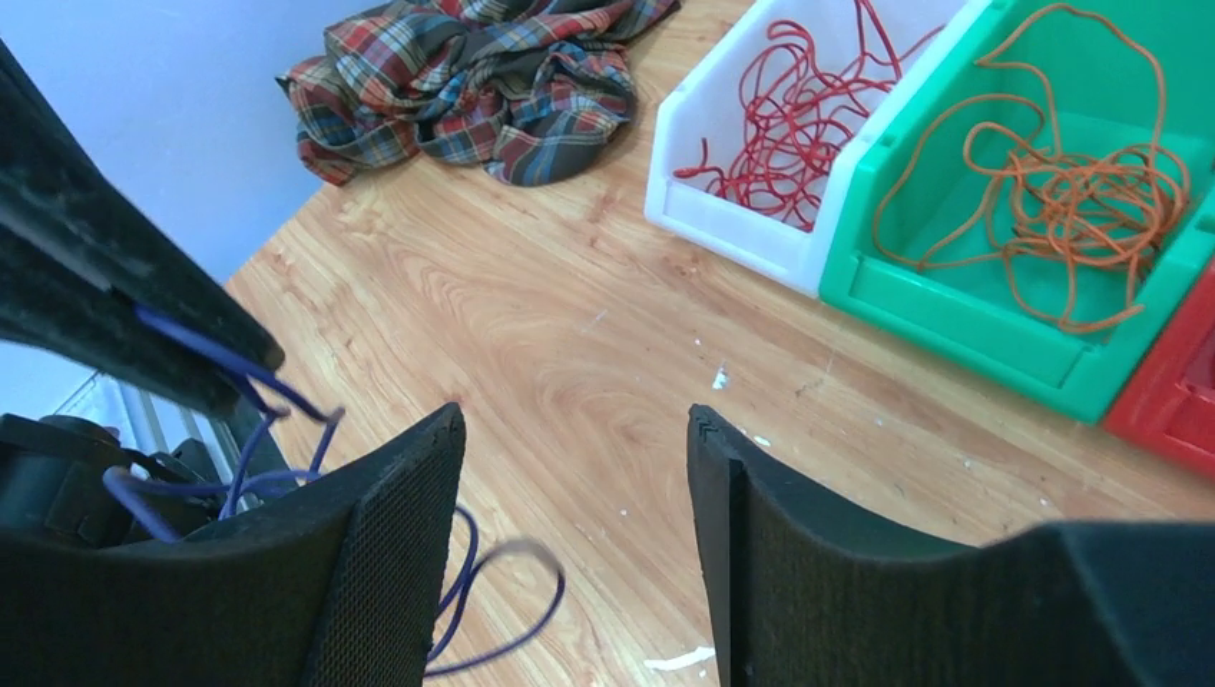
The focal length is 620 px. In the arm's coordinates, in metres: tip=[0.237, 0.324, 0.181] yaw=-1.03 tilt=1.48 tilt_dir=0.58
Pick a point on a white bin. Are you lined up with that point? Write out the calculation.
White bin: at (770, 246)
Going straight down, the gripper lands at: (733, 578)
Error right in the picture ≈ 0.046 m
Error up in the picture ≈ 0.149 m
Picture right, in the arm's axes = (cos(yaw), sin(yaw)) = (cos(-1.03), sin(-1.03)) = (0.515, -0.857)
Picture up, in the arm's axes = (-sin(yaw), cos(yaw)) = (0.857, 0.515)
Move = error right × picture right + error up × picture up = 0.046 × (0.515, -0.857) + 0.149 × (0.857, 0.515) = (0.151, 0.037) m
Target = tip + move = (0.237, 0.324) + (0.151, 0.037) = (0.388, 0.361) m
Distance to move = √(0.151² + 0.037²) = 0.155 m
Lined up (within 0.02 m)? 0.155 ≥ 0.02, so no
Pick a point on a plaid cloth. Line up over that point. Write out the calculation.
Plaid cloth: at (487, 82)
Going straight down, the gripper lands at: (733, 578)
Error right in the picture ≈ -0.137 m
Error up in the picture ≈ 0.373 m
Picture right, in the arm's axes = (cos(yaw), sin(yaw)) = (cos(-1.03), sin(-1.03)) = (0.515, -0.857)
Picture up, in the arm's axes = (-sin(yaw), cos(yaw)) = (0.857, 0.515)
Move = error right × picture right + error up × picture up = -0.137 × (0.515, -0.857) + 0.373 × (0.857, 0.515) = (0.249, 0.310) m
Target = tip + move = (0.237, 0.324) + (0.249, 0.310) = (0.486, 0.634) m
Distance to move = √(0.249² + 0.310²) = 0.398 m
Lined up before moving (within 0.02 m)? 0.398 ≥ 0.02, so no
